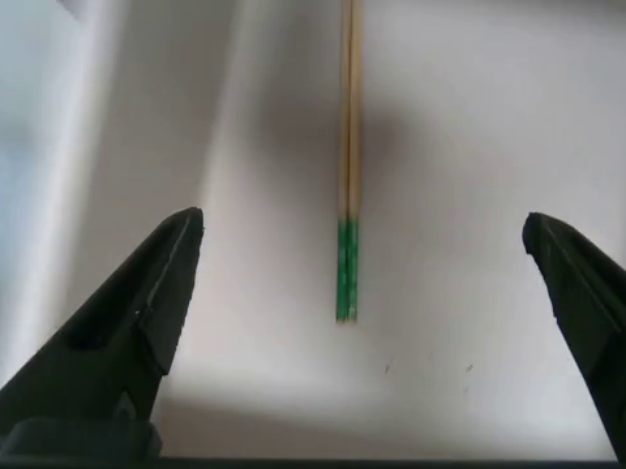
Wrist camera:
Question: The chopsticks seen at 347,170 — depth? A rough figure will do.
Answer: approximately 31 cm

Question: Guess how far pixel 491,444 is from the lens. A rough figure will do.
Answer: approximately 29 cm

Question: Tell me how far it is between pixel 534,24 and the chopsticks seen at 347,170. A rough figure will do.
Answer: approximately 18 cm

Question: If you measured straight from pixel 257,127 to pixel 562,413 with a ruler, what would you get? A rough figure will do.
Answer: approximately 30 cm

Question: How far off is pixel 562,413 from whoever took this picture? A rough figure will do.
Answer: approximately 28 cm

